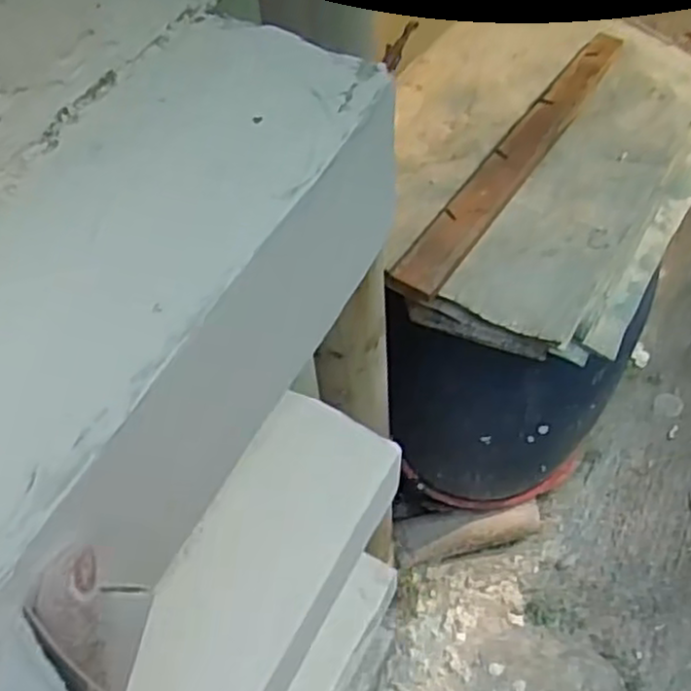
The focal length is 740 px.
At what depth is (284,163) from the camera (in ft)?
0.723

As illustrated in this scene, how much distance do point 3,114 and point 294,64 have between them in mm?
92

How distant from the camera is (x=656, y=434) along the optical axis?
162.6 cm

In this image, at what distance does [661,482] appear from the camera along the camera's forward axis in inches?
61.45

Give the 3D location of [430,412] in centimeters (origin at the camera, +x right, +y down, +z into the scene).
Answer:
(14.3, 11.2, 123.9)

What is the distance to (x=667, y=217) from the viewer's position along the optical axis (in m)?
0.880

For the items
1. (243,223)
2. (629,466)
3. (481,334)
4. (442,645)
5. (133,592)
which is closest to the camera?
(133,592)

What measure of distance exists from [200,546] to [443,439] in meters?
0.850

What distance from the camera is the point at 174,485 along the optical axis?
0.221m

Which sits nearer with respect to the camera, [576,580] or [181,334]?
[181,334]

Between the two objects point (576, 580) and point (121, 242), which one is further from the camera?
point (576, 580)

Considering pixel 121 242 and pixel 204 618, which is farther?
pixel 204 618

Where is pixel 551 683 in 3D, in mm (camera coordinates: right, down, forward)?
(374, 614, 1341)

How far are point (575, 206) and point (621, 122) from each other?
0.605 ft

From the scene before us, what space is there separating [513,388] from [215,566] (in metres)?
0.721

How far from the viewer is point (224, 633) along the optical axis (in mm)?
423

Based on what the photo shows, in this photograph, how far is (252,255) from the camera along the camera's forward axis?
20.4cm

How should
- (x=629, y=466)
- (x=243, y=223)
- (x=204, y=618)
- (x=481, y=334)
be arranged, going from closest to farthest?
1. (x=243, y=223)
2. (x=204, y=618)
3. (x=481, y=334)
4. (x=629, y=466)

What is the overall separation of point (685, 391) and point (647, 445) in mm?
166

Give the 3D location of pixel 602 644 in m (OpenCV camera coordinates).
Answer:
(0.493, 0.574, 1.417)

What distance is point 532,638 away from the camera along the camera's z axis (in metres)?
1.375

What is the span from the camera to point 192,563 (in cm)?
44.2

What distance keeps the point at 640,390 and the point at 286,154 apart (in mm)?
1643
